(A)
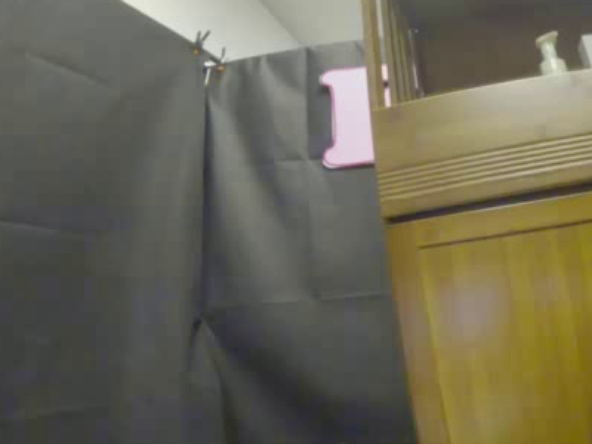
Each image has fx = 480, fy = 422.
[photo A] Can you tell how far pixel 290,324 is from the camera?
Roughly 1.172 m from the viewpoint.
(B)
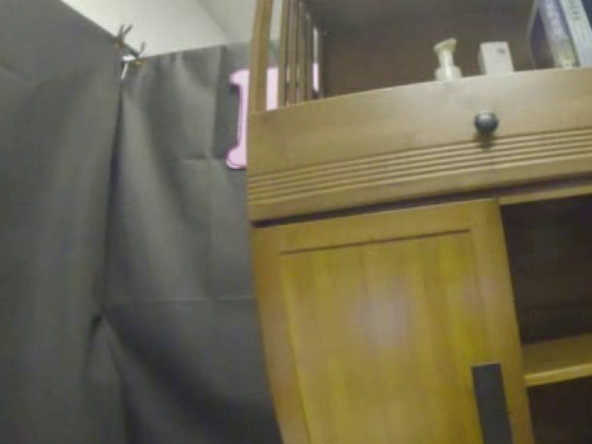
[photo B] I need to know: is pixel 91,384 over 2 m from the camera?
nope
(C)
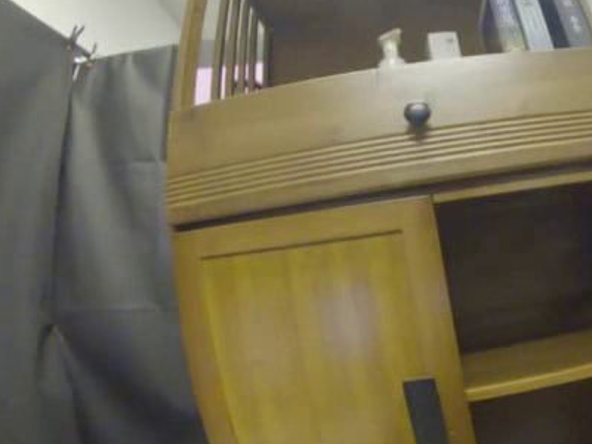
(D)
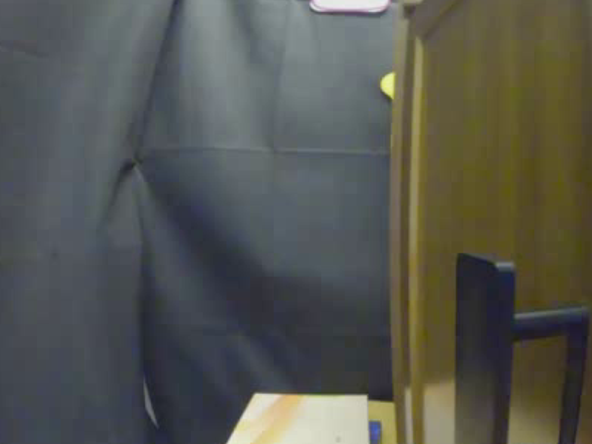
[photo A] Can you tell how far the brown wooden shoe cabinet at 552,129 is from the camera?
Approximately 0.452 m.
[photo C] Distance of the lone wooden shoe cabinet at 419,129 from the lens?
Close to 0.470 m.
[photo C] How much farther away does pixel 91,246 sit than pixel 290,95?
Estimated 0.638 m.
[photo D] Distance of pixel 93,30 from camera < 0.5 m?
nope
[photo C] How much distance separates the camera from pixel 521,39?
Its depth is about 0.619 m.
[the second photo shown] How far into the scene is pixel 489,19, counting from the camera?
That's 0.906 m.
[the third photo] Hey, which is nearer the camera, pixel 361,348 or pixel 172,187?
Pixel 361,348 is closer.
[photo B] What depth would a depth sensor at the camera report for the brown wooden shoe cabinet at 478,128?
Maybe 0.484 m.
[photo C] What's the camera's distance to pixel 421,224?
Around 0.454 m.
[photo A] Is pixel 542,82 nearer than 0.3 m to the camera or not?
nope
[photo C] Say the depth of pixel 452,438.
It's roughly 0.408 m from the lens.
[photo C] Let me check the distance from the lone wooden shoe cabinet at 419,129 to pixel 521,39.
Roughly 0.332 m in a straight line.
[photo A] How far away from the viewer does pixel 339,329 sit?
The depth is 1.130 m.
